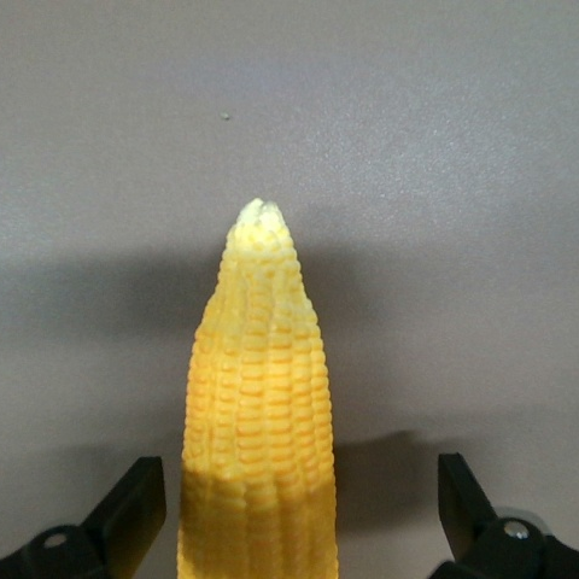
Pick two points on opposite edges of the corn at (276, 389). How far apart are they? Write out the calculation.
Actual span ≈ 4.0 cm
Endpoints: (187, 389), (328, 389)
Span in pixels = 328 - 187 = 141 px
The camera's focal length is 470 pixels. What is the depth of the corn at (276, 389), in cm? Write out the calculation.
Distance from the camera = focal length * actual span / span in pixels = 470 * 4.0 / 141 = 13.3 cm
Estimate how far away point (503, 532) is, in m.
0.103
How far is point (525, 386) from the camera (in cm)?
16.2
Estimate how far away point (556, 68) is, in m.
0.149
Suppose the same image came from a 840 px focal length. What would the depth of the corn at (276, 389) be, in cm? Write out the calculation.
Distance from the camera = focal length * actual span / span in pixels = 840 * 4.0 / 141 = 23.8 cm
